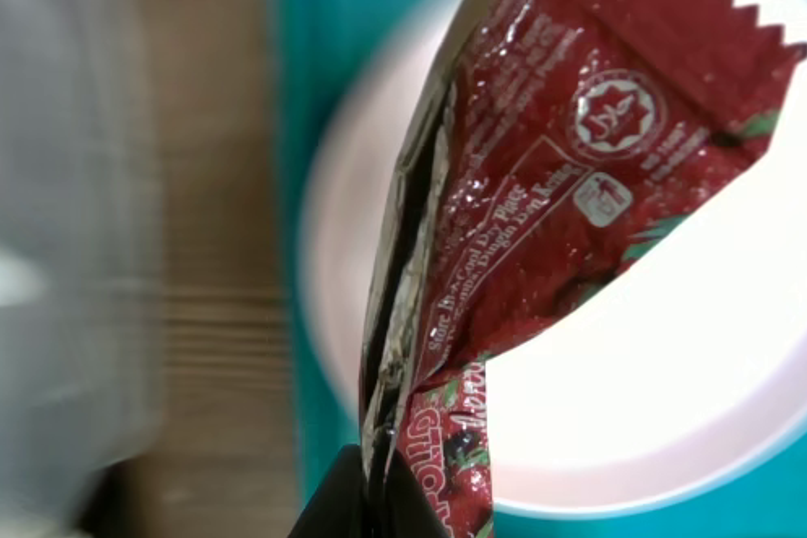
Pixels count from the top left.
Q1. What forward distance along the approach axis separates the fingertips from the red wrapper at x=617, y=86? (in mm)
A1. About 8 mm

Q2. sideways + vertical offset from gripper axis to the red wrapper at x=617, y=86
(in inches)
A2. Right by 1.4 in, up by 2.5 in

